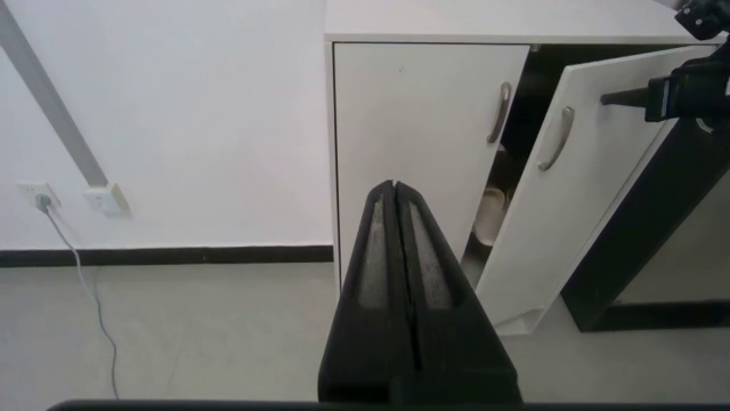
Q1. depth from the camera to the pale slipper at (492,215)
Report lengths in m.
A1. 0.892 m

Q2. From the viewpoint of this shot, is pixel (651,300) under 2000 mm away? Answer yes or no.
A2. yes

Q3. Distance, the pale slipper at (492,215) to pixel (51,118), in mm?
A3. 1055 mm

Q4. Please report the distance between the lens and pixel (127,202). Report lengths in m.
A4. 1.087 m

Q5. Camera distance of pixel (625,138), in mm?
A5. 640 mm

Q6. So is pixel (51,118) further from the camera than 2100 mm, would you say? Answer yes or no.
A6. no

